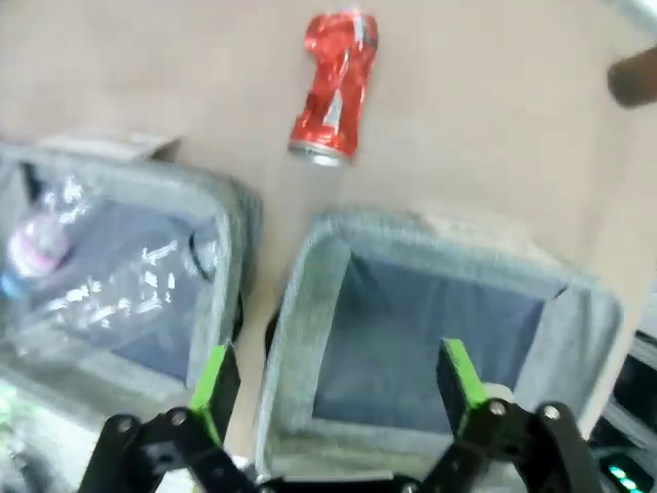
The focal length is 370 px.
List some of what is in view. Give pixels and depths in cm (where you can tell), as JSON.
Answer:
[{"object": "red can", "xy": [334, 86], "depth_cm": 26.4}, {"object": "basket", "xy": [309, 298]}]

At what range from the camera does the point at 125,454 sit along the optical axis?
0.08 metres

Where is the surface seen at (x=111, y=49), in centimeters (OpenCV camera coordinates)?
(-22.2, -20.9, 29.3)

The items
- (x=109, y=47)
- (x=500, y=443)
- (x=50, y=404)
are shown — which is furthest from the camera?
(x=109, y=47)

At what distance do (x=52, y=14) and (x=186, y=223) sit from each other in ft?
1.08

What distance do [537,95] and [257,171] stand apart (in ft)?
0.91

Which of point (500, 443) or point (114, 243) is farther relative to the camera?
point (114, 243)

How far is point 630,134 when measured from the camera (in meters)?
0.30

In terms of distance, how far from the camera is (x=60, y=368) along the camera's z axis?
1.025 ft

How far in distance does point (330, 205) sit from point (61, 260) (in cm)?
26.1

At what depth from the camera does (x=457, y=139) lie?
305 millimetres

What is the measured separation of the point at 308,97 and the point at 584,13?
33.1 cm

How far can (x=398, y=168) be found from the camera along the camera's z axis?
1.017ft

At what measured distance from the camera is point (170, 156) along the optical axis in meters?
0.31

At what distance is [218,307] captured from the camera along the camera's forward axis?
0.23m

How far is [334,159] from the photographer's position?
308mm

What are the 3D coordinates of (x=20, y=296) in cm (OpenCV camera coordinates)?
(-32.6, 4.5, 29.3)
